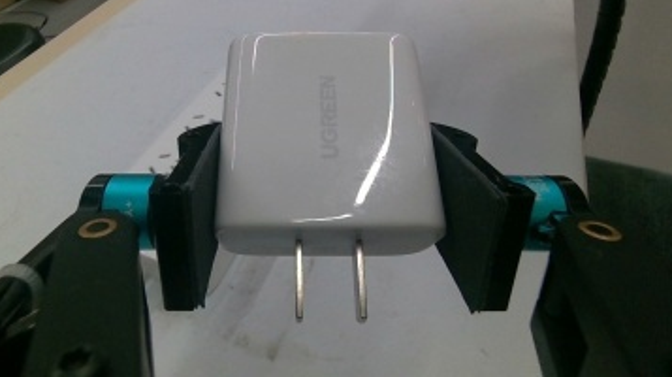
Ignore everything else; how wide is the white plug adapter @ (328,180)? about 4.9 centimeters
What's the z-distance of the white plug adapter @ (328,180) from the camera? about 8.9 centimeters
